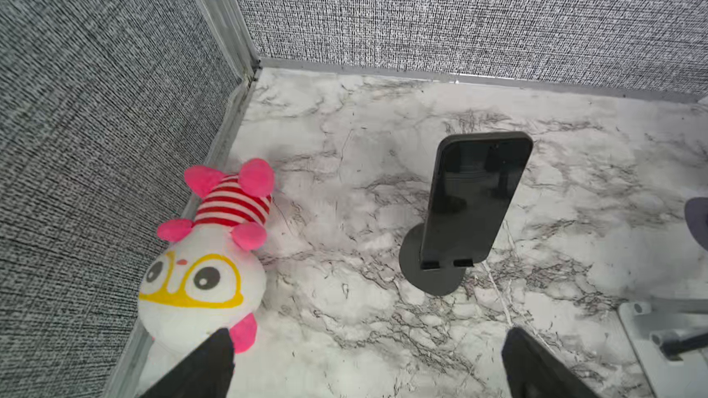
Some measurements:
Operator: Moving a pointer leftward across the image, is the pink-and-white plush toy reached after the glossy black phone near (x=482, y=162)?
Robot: yes
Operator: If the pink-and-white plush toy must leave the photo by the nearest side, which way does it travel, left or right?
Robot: left
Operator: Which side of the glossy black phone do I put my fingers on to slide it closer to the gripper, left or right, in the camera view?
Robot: right
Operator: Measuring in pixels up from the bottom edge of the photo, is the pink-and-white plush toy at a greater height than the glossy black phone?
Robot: no
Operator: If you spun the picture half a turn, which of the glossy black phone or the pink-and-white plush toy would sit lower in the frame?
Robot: the glossy black phone
